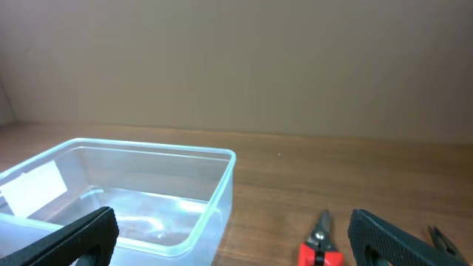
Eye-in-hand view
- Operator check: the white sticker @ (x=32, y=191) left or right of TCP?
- Left.
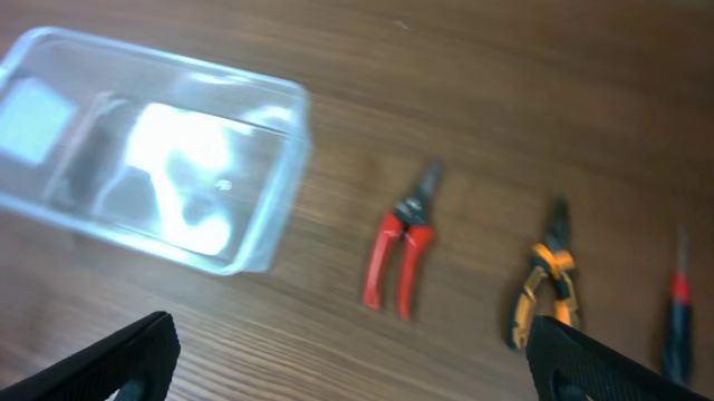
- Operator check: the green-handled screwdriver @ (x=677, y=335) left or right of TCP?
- Right.
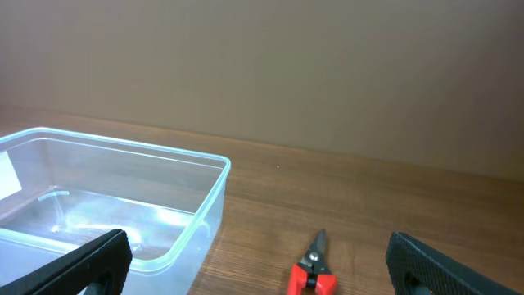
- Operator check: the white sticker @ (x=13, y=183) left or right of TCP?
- Left.
